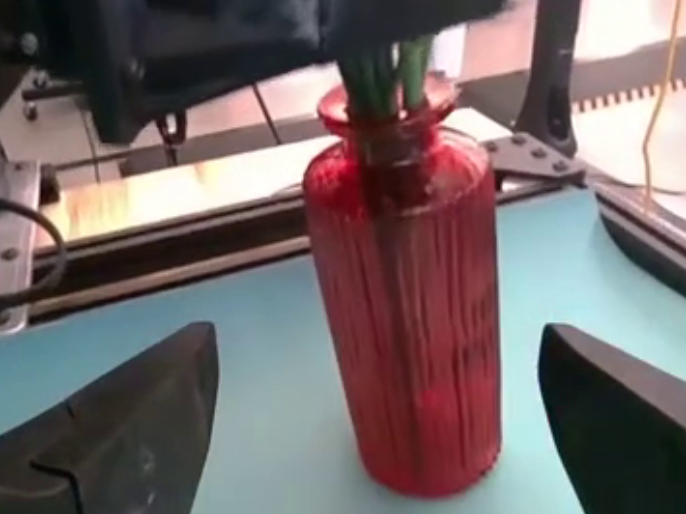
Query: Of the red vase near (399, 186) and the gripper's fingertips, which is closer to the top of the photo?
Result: the red vase near (399, 186)
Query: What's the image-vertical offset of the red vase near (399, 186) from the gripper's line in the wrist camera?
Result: up: 0.014 metres
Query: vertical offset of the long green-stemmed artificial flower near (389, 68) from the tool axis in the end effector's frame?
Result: up: 0.043 metres
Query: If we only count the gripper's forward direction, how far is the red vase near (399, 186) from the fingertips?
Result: 0.057 metres
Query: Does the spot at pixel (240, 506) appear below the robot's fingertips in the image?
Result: yes
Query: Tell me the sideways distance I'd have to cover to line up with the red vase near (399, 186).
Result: right: 0.009 metres
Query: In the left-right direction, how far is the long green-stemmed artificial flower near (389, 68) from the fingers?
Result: right: 0.005 metres
